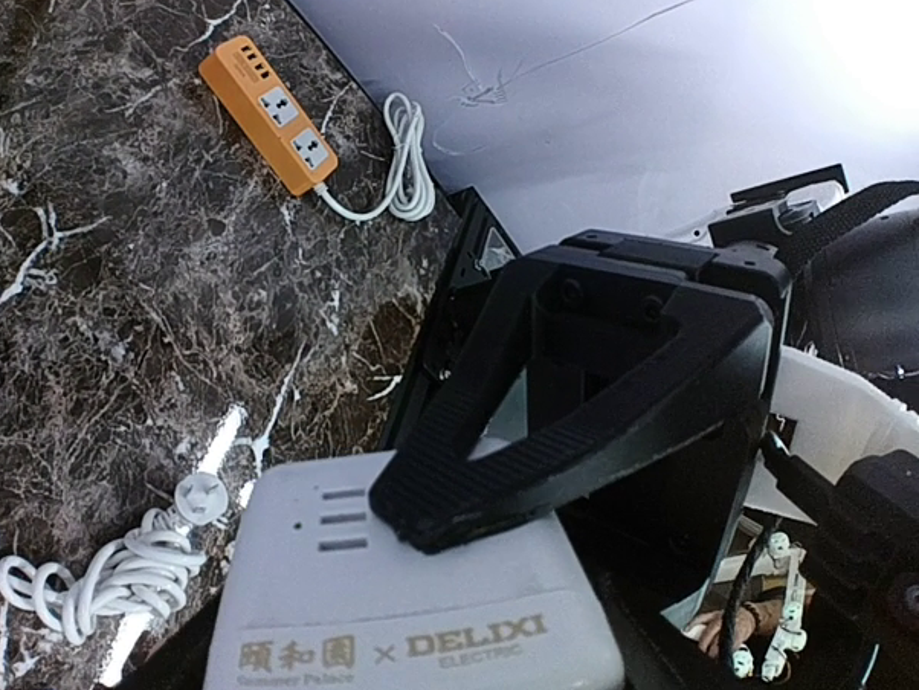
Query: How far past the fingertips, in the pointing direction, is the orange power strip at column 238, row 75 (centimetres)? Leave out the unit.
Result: 39.3
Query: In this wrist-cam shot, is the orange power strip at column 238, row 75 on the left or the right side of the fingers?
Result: left
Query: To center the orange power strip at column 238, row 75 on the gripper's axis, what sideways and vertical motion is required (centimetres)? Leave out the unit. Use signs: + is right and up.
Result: (-16.0, 12.6)
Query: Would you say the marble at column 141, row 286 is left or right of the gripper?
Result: left
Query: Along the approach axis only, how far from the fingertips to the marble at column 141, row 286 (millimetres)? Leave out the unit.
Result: 257
